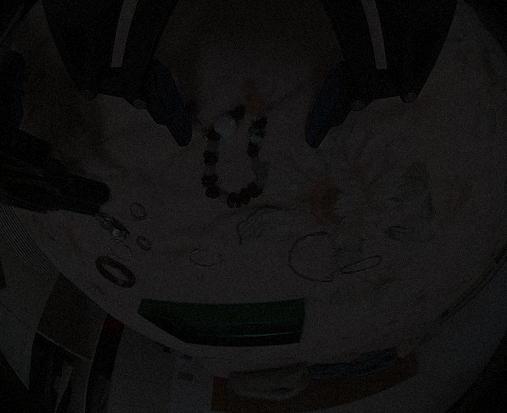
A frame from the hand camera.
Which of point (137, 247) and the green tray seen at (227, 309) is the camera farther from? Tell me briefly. The green tray seen at (227, 309) is the more distant one.
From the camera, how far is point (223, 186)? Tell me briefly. Point (223, 186) sits about 147 mm away.
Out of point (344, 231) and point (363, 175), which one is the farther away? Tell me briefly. Point (344, 231) sits farther back.
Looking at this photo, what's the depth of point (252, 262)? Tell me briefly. Looks like 202 mm.
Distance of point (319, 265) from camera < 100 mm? no
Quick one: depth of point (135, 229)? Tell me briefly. Close to 183 mm.
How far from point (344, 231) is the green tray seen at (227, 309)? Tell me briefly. Around 212 mm.
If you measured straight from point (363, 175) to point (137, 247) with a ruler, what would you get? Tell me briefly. About 247 mm, straight-line.
